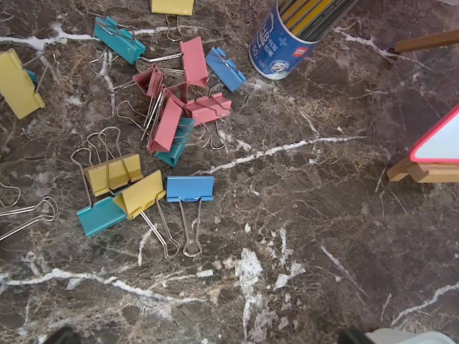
Question: If you numbered the blue clip at <223, 67> and the yellow clip at <2, 65> from left to right, which would get number 1: the yellow clip at <2, 65> or the blue clip at <223, 67>?
A) the yellow clip
B) the blue clip
Answer: A

Question: Of the statements the blue clip at <223, 67> is nearer or the yellow clip at <2, 65> is nearer, regarding closeness to the lens, which one is an error?
A) the yellow clip is nearer
B) the blue clip is nearer
Answer: B

Question: Is the sign of range_to(the blue clip at <223, 67>) minus range_to(the yellow clip at <2, 65>) positive or negative?
A) positive
B) negative
Answer: A

Question: In the camera image, which way should you move to go from the yellow clip at <2, 65> toward the pink clip at <194, 60>, right or left?
A) left
B) right
Answer: B

